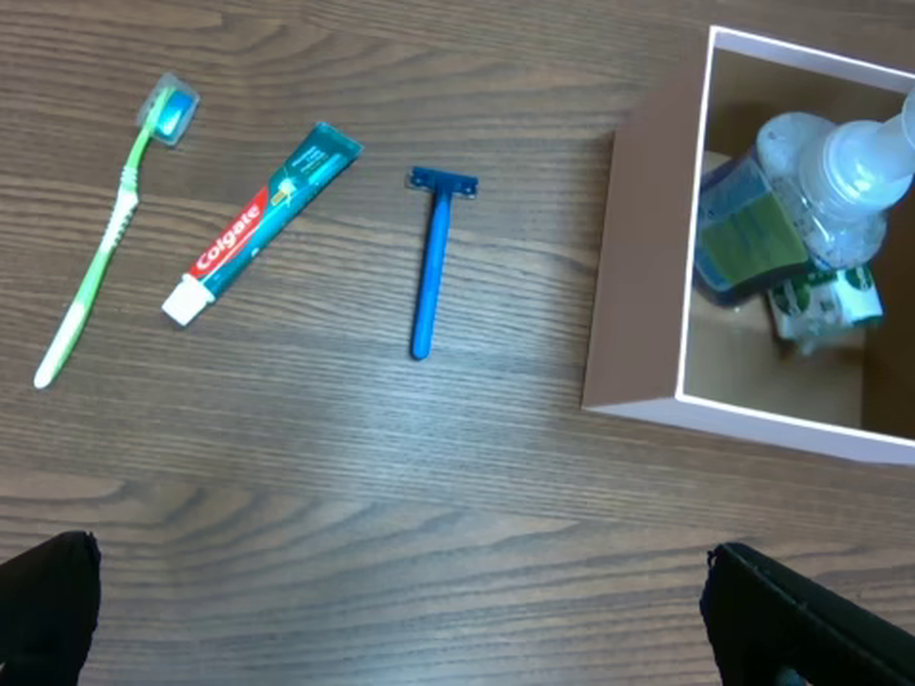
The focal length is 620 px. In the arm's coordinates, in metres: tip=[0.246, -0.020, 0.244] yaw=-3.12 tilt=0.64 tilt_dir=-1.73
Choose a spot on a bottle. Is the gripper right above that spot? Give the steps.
Bottle: at (792, 210)
Going straight down, the gripper lands at: (341, 482)
Offset right in the image: about 0.205 m
Offset up in the image: about 0.132 m
Image right, in the arm's axes = (cos(yaw), sin(yaw)) = (cos(-3.12), sin(-3.12)) = (-1.000, -0.022)
Image up, in the arm's axes = (-sin(yaw), cos(yaw)) = (0.022, -1.000)
Move = offset right * image right + offset up * image up = 0.205 * (-1.000, -0.022) + 0.132 * (0.022, -1.000) = (-0.202, -0.137) m
Goal = tip + move = (0.246, -0.020) + (-0.202, -0.137) = (0.044, -0.157) m
Length of the move = sqrt((-0.202)^2 + (-0.137)^2) = 0.244 m
Lined up (within 0.02 m)? 0.244 >= 0.02, so no
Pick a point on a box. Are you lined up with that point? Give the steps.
Box: at (893, 399)
Going straight down, the gripper lands at: (341, 482)
Offset right in the image: about 0.328 m
Offset up in the image: about 0.052 m
Image right, in the arm's axes = (cos(yaw), sin(yaw)) = (cos(-3.12), sin(-3.12)) = (-1.000, -0.022)
Image up, in the arm's axes = (-sin(yaw), cos(yaw)) = (0.022, -1.000)
Move = offset right * image right + offset up * image up = 0.328 * (-1.000, -0.022) + 0.052 * (0.022, -1.000) = (-0.327, -0.059) m
Goal = tip + move = (0.246, -0.020) + (-0.327, -0.059) = (-0.081, -0.079) m
Length of the move = sqrt((-0.327)^2 + (-0.059)^2) = 0.332 m
Lined up (within 0.02 m)? 0.332 >= 0.02, so no
